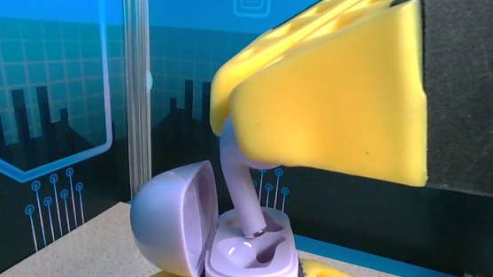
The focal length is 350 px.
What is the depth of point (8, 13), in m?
0.51
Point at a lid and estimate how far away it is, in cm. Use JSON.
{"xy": [174, 207], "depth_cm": 7.0}
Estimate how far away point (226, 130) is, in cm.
7.6
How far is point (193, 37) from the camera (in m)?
0.72
